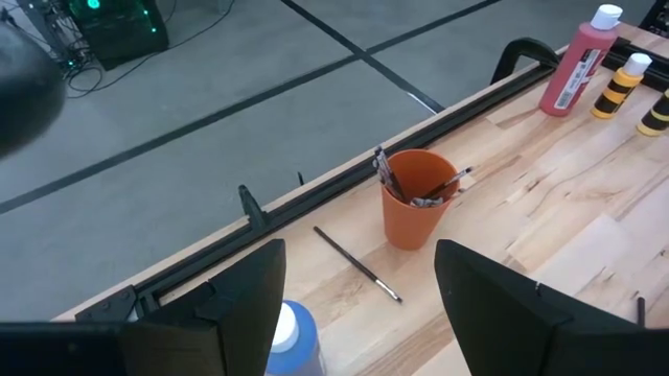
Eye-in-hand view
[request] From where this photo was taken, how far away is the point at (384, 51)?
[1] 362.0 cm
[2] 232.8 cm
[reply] [2] 232.8 cm
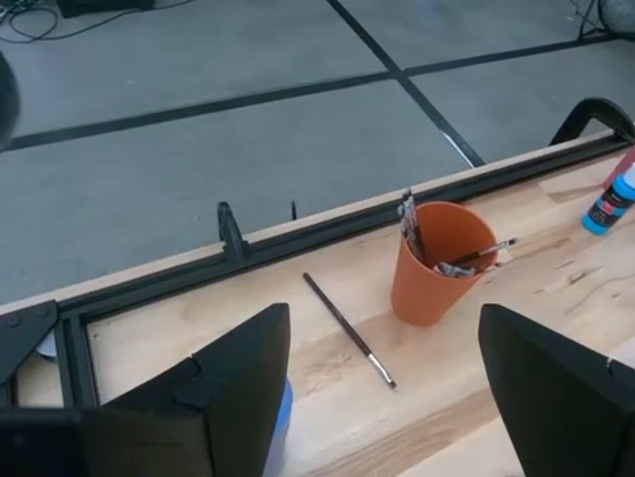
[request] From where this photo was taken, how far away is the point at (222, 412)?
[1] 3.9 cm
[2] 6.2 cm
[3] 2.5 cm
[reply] [2] 6.2 cm
